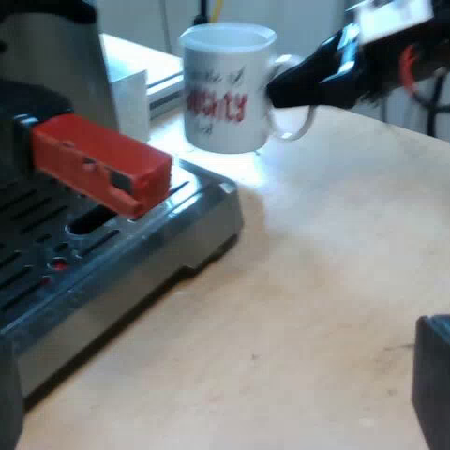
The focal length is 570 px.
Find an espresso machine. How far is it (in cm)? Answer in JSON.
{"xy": [20, 269], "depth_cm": 34.5}
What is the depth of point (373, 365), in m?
0.37
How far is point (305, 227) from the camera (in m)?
0.49
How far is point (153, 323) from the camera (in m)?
0.39
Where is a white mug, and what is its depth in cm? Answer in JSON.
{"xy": [232, 61], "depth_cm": 44.1}
